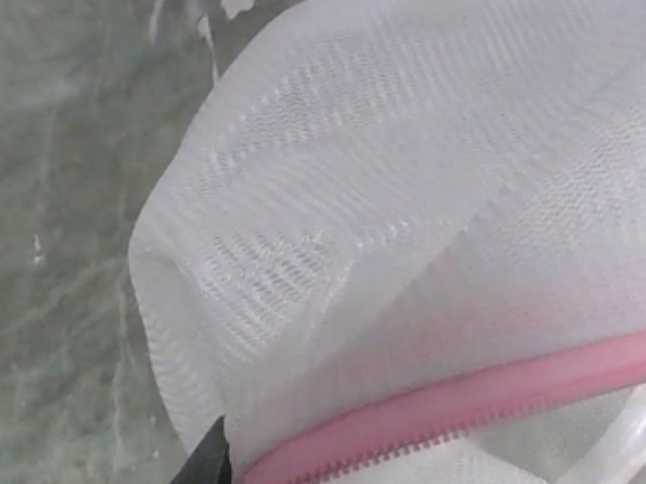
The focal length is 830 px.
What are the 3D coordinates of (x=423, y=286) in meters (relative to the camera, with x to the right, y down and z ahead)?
(0.014, 0.006, 0.115)

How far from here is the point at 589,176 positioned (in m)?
0.12

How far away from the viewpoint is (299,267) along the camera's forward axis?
120 mm

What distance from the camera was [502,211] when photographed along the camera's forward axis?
4.72 inches

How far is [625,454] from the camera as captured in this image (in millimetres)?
231

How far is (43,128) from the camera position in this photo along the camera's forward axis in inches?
7.42

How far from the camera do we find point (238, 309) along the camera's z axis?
0.12m

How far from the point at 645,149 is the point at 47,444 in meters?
0.14

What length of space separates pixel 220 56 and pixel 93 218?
4.9cm

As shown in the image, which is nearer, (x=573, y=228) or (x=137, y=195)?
(x=573, y=228)

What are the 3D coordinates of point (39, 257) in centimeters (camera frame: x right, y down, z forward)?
(-6.5, 0.4, 18.9)

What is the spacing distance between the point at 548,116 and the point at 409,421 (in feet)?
0.18

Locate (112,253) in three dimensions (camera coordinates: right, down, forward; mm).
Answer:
(-50, 3, 196)

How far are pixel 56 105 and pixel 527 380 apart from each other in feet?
0.43

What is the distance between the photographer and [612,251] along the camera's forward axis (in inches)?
4.67

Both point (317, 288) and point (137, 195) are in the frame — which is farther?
point (137, 195)

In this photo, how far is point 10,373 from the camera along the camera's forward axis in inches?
7.40

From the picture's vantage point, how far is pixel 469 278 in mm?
115
